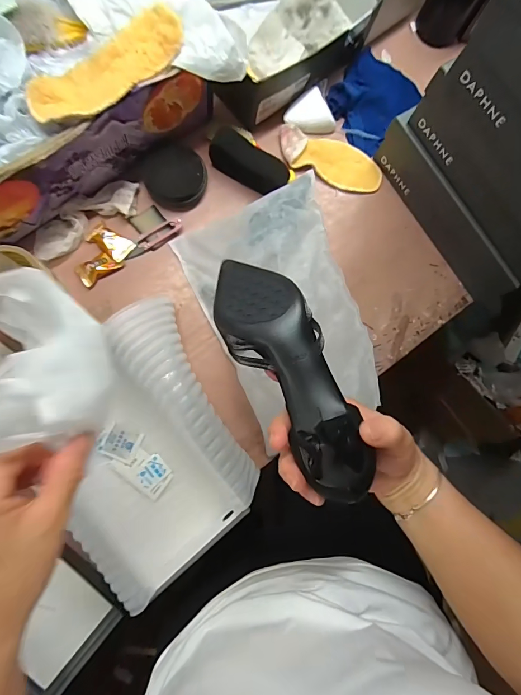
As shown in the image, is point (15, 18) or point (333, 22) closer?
point (15, 18)

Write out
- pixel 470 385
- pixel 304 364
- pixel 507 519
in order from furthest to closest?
pixel 507 519 → pixel 470 385 → pixel 304 364

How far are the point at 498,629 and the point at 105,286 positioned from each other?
1.932 feet

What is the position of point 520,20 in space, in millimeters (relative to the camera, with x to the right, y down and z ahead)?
(239, -300, 350)

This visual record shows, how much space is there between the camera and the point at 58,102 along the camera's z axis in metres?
0.446

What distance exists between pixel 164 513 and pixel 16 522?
31.1cm

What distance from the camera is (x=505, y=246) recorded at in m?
0.513

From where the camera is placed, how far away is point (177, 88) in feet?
1.670

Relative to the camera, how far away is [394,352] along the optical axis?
59.9 centimetres

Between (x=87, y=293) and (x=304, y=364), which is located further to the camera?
(x=87, y=293)

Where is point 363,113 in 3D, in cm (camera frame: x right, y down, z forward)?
(17.4, -39.4, 64.4)

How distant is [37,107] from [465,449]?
57.16 inches

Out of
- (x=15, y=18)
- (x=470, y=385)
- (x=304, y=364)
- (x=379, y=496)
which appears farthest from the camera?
(x=470, y=385)

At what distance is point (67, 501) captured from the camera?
252 mm

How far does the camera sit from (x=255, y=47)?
61.4 centimetres

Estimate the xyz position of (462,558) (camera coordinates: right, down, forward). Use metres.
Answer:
(0.171, 0.178, 0.323)

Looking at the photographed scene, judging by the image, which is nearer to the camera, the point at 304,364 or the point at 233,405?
the point at 304,364

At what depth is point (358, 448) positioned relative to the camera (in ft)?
0.898

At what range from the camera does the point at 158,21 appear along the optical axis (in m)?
0.454

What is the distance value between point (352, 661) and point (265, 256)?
0.427m

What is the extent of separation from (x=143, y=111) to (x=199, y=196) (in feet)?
0.440

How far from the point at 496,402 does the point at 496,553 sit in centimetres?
70.2

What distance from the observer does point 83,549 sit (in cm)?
44.2
